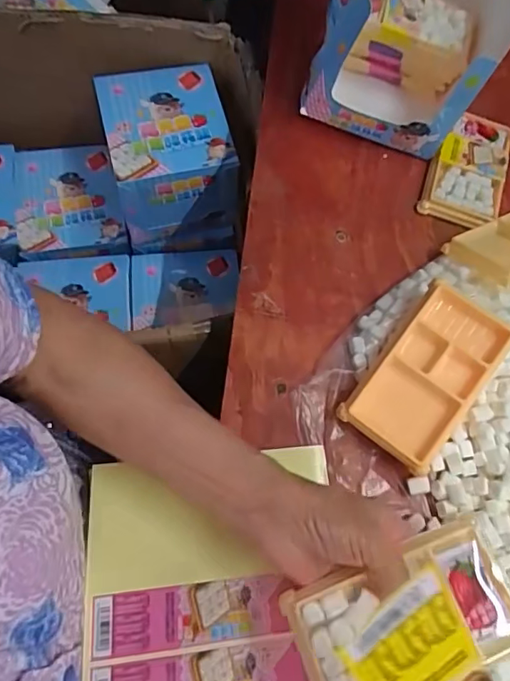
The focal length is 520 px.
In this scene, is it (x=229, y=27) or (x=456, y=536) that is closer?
(x=456, y=536)

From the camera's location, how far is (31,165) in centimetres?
75.4

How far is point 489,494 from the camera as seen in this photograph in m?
0.401

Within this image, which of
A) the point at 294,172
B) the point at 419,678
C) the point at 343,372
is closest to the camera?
the point at 419,678

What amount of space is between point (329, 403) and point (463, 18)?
1.351 feet

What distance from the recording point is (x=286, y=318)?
0.459 m

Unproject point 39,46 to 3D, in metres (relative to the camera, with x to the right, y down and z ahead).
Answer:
(-0.258, -0.356, 0.630)

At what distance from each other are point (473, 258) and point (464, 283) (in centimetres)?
2.5

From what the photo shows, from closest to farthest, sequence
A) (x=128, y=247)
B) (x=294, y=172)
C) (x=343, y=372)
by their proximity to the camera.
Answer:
1. (x=343, y=372)
2. (x=294, y=172)
3. (x=128, y=247)

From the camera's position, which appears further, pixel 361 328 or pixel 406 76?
pixel 406 76

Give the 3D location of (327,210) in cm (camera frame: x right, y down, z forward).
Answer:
(7.0, -12.6, 49.9)

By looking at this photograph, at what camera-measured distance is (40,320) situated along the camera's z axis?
0.323 m

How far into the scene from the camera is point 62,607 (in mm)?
316

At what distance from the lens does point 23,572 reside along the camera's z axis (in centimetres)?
27.7

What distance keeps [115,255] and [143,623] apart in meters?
0.493

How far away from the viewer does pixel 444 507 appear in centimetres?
40.3

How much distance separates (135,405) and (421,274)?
11.16 inches

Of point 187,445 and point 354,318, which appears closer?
point 187,445

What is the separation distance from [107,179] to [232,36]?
26.9 cm

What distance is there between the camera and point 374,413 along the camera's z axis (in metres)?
0.405

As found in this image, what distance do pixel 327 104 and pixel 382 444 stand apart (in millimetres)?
327

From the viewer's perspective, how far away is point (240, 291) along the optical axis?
467 mm

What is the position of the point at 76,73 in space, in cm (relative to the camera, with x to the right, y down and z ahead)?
(-22.4, -33.8, 66.0)
